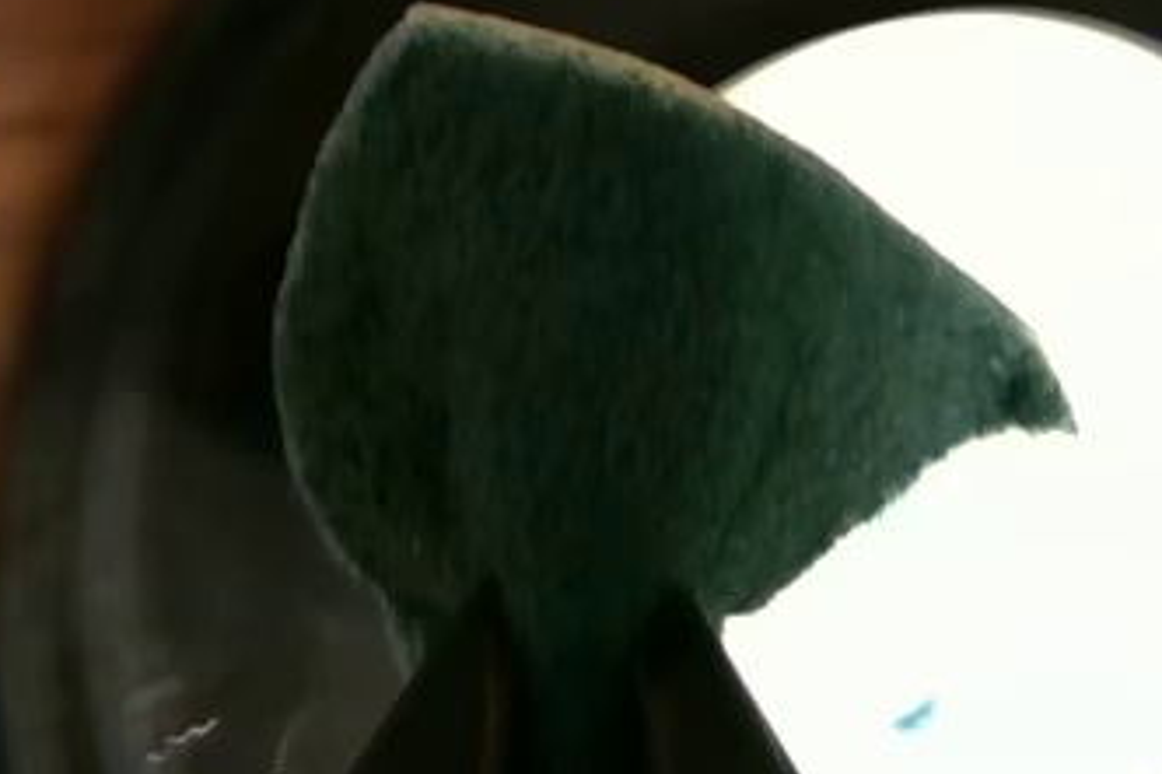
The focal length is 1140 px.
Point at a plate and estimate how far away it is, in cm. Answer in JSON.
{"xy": [1128, 555], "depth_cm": 23.4}
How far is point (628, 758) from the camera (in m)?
0.086
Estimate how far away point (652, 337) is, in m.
0.101
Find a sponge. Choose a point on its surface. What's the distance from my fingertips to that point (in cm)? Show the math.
Where the fingertips would meet: pixel (563, 641), depth ≈ 9.5 cm
Sponge: pixel (603, 341), depth ≈ 10.0 cm
Forward = object depth - fingertip depth = 10.0 - 9.5 = 0.5 cm
Right of the fingertips ≈ 0.3 cm
Down from the fingertips ≈ -2.5 cm
Total distance = sqrt(forward^2 + right^2 + down^2) = sqrt(0.5^2 + 0.3^2 + (-2.5)^2) = 2.6 cm
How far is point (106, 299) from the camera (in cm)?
19.0
